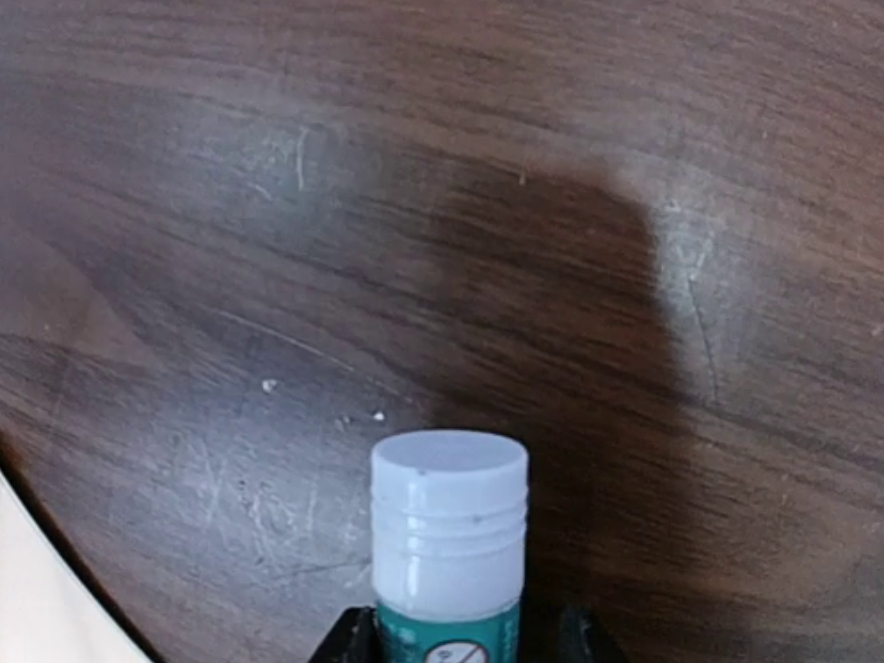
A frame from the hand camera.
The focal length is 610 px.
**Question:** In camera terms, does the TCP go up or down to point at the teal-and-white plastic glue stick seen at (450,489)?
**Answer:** up

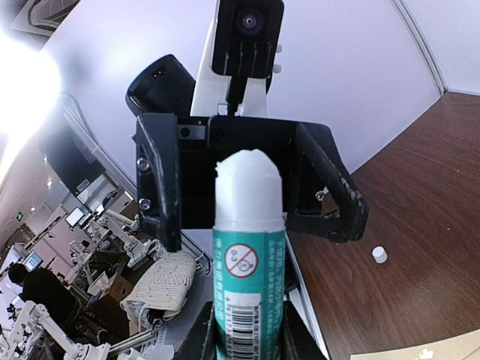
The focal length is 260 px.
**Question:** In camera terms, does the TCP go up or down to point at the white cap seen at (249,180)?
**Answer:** up

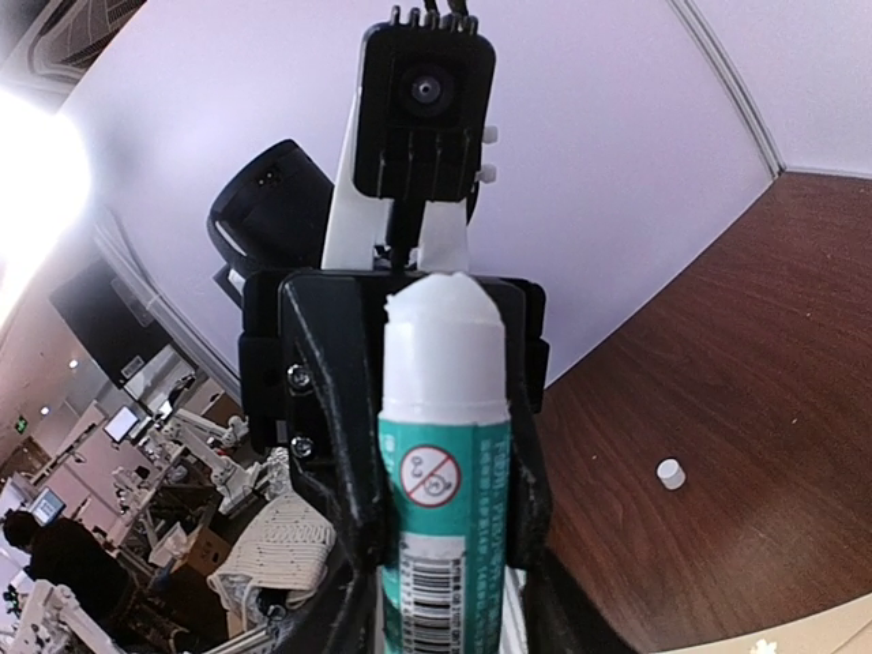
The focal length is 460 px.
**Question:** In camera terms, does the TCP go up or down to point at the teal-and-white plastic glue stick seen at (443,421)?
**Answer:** up

